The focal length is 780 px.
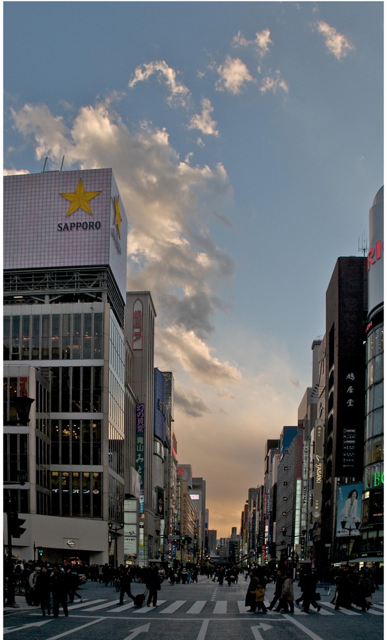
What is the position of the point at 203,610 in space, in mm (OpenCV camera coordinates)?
(429, 12204, 32688)

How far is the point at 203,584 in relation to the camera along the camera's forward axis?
73.2 meters

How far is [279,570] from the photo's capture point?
123 ft

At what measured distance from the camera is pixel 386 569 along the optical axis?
683 inches

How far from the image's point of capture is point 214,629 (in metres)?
23.6

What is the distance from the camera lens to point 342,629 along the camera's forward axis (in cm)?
2380

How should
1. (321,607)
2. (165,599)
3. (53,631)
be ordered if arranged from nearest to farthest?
(53,631), (321,607), (165,599)

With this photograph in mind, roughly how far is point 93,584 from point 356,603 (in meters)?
35.7

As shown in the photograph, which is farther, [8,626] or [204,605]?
[204,605]

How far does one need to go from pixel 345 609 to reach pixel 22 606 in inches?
537

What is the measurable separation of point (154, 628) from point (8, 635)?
4902 mm

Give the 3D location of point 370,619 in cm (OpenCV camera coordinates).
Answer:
(639, 1083, 2818)

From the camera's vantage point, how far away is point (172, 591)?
53047 millimetres

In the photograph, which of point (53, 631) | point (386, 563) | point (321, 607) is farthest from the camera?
point (321, 607)

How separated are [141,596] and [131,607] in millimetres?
706

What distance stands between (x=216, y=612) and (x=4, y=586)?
932 cm

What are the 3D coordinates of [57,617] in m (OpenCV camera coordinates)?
(-4.65, 10.21, 26.68)

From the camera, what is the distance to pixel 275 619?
27.1 metres

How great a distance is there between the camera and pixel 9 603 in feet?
103

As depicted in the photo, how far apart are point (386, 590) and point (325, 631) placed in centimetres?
784

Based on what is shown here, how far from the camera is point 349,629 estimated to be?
23.9m

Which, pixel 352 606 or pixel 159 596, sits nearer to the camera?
pixel 352 606

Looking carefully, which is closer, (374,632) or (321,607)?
(374,632)
